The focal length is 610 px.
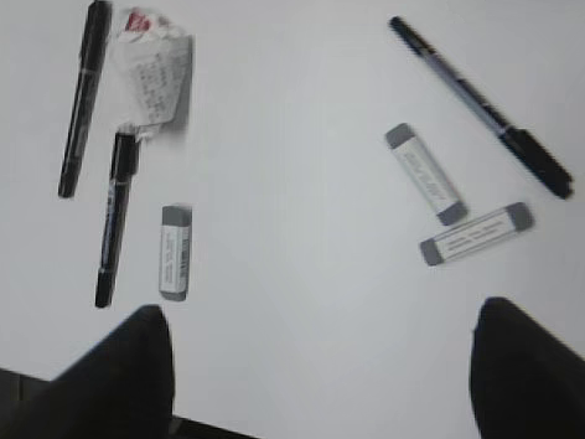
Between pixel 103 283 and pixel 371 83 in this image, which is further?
pixel 103 283

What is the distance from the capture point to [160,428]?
11.4cm

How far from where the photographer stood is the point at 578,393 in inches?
3.23

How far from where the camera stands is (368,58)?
1.184 feet

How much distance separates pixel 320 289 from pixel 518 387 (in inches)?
11.44

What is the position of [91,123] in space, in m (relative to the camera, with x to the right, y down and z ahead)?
(-0.137, -0.066, 0.427)

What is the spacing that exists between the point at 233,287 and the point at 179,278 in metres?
0.04

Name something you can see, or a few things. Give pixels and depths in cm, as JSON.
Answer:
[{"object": "erasers", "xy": [428, 172], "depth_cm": 34.6}]

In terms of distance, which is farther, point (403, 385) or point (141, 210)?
point (141, 210)

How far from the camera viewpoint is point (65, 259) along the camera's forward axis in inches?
17.51

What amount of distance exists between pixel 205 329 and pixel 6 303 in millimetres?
160

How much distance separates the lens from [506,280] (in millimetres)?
347

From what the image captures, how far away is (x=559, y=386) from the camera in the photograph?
0.275ft

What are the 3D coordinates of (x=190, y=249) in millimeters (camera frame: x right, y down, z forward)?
(-68, 20, 411)

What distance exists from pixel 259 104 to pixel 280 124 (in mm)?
19

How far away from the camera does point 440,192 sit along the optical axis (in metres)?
0.34

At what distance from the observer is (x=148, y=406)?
108 mm

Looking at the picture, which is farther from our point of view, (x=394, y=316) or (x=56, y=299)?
(x=56, y=299)
